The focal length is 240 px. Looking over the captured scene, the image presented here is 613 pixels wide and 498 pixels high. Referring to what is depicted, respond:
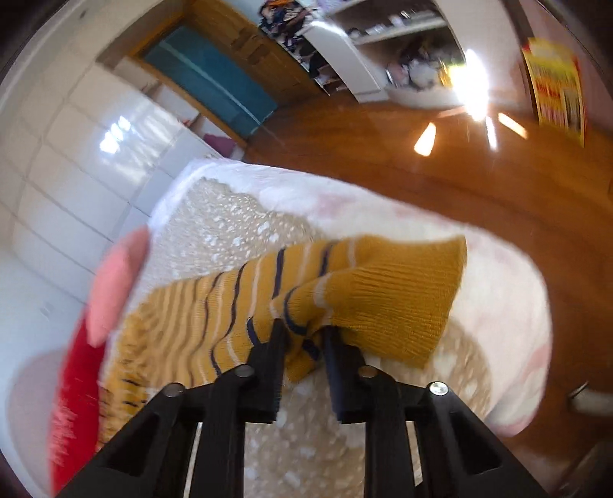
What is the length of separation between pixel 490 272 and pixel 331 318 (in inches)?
3.96

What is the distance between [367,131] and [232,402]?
1.496 m

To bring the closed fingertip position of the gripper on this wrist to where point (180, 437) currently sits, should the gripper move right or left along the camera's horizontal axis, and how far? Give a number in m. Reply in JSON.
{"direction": "left", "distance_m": 0.038}

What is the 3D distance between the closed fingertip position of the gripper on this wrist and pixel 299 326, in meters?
0.016

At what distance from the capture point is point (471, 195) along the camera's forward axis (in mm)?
684

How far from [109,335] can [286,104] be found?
3043 mm

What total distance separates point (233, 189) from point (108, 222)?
215.1 cm

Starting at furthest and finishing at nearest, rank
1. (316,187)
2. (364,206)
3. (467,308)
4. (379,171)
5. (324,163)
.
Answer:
1. (324,163)
2. (379,171)
3. (316,187)
4. (364,206)
5. (467,308)

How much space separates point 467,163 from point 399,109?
2.249ft

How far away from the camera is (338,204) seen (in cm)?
20.7

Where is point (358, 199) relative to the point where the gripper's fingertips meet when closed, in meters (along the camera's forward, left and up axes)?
(0.069, -0.048, 0.093)

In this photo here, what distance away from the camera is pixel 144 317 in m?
0.330

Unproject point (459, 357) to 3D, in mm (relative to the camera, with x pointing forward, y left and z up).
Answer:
(98, -84, -51)

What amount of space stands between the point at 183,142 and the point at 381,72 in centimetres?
175.5

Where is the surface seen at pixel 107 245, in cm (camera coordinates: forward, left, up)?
(170.5, 189.5, 17.3)

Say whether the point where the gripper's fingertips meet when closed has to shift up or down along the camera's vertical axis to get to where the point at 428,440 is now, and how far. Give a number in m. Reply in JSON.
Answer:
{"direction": "down", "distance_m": 0.018}

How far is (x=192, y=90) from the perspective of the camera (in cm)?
217.0

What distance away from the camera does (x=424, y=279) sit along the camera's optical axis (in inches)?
3.75

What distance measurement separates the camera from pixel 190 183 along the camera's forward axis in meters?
0.658

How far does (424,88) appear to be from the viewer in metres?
0.894

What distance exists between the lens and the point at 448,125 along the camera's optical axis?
2.861ft

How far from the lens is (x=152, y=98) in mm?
1704

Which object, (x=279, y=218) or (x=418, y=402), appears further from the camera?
(x=279, y=218)

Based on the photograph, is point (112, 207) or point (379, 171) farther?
point (112, 207)

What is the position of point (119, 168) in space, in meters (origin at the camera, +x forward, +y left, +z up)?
(1.520, 1.654, 0.858)

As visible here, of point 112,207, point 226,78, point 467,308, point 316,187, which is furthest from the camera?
point 226,78

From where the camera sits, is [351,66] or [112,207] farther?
[112,207]
